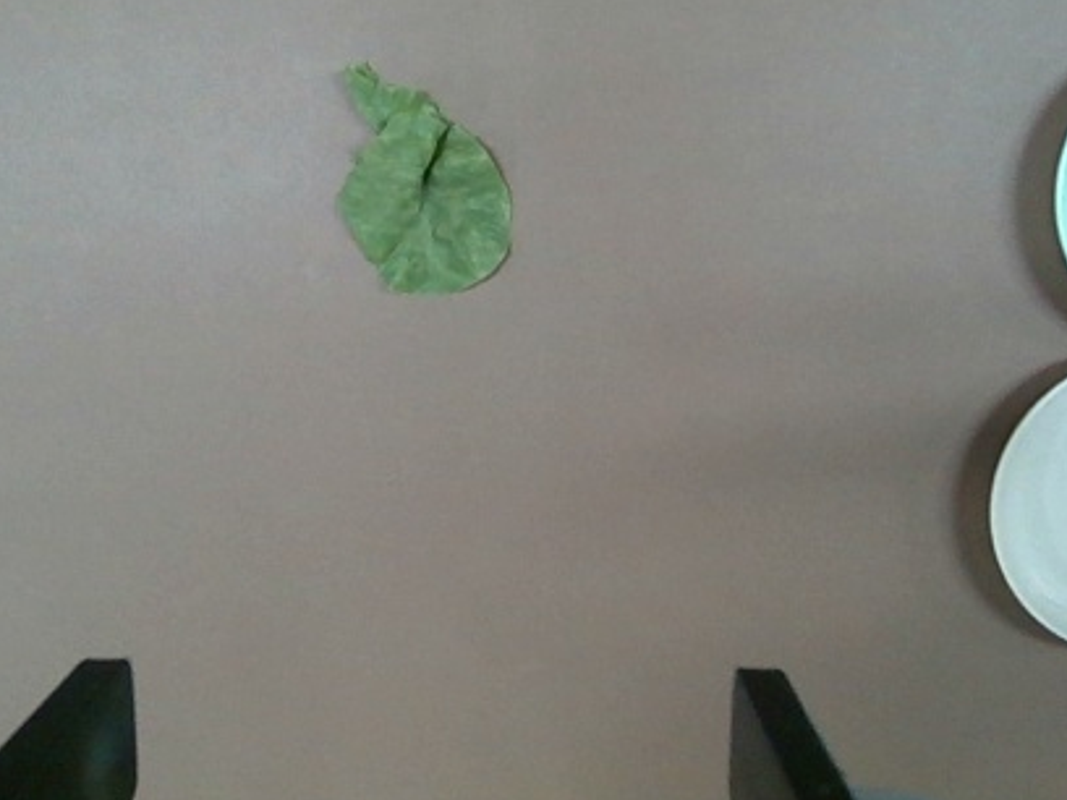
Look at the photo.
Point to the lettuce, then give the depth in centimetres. (x=424, y=194), 63.0 cm
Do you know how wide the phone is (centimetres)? I don't see the phone anywhere in the frame.
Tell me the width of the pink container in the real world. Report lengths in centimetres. I'd need a view that shows the pink container, and this one doesn't.
